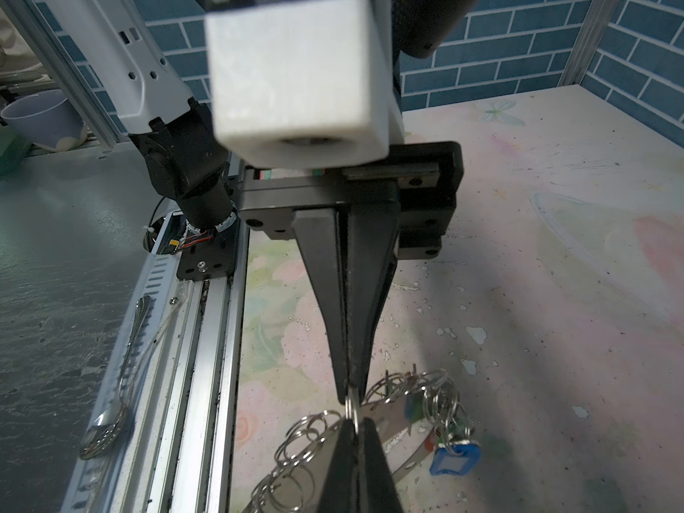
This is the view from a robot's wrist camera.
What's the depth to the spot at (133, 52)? 0.268 meters
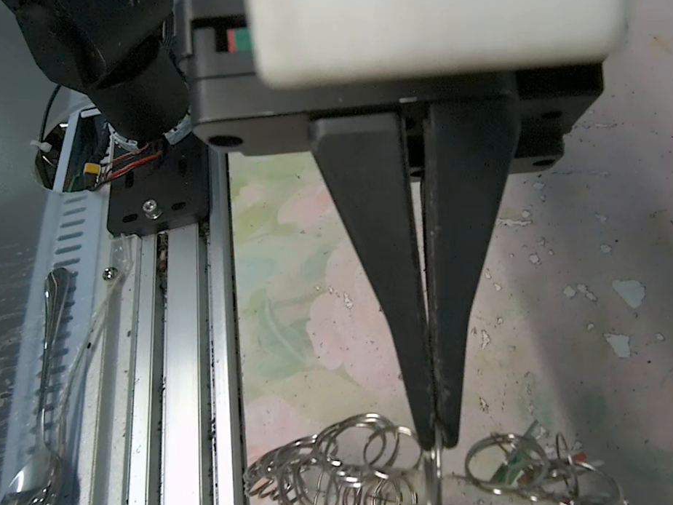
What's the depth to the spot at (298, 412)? 0.300 meters
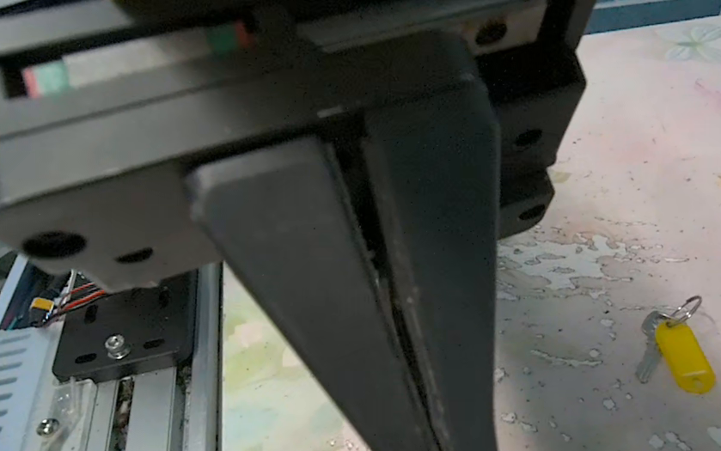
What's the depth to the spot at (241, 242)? 0.084 meters
